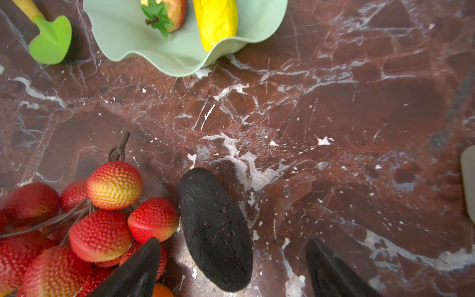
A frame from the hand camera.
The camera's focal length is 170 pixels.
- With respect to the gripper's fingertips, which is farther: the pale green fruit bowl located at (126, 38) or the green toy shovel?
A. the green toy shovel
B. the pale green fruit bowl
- A.
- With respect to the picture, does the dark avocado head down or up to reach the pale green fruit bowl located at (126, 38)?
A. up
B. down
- A.
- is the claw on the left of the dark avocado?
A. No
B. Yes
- A.
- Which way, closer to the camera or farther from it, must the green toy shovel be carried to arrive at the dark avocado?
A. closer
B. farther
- A.
